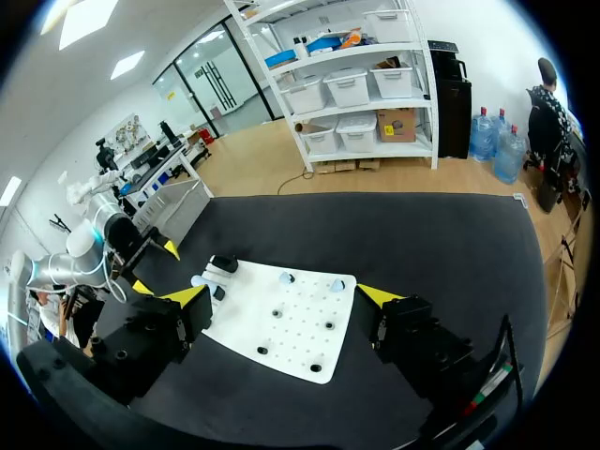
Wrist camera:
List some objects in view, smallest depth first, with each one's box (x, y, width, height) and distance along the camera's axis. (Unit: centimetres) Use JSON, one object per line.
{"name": "white perforated board", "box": [202, 261, 154, 123], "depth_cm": 25.6}
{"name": "white metal shelf", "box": [292, 86, 139, 36], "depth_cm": 95.8}
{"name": "white storage bin", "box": [370, 67, 42, 31], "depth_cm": 96.0}
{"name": "white storage bin", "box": [323, 68, 47, 40], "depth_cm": 104.8}
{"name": "blue tray", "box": [265, 50, 31, 18], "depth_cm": 108.9}
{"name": "white storage bin", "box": [281, 75, 45, 39], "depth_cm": 122.9}
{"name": "white metal shelf", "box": [308, 133, 124, 30], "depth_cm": 126.3}
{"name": "brown cardboard box", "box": [377, 108, 38, 34], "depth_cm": 127.5}
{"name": "white storage bin", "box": [337, 112, 40, 41], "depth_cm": 132.5}
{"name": "brown cardboard box", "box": [359, 158, 22, 13], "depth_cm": 151.4}
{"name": "white storage bin", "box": [301, 115, 40, 40], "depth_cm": 154.7}
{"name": "brown cardboard box", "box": [335, 159, 21, 13], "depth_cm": 166.5}
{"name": "brown cardboard box", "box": [314, 161, 22, 13], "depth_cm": 176.2}

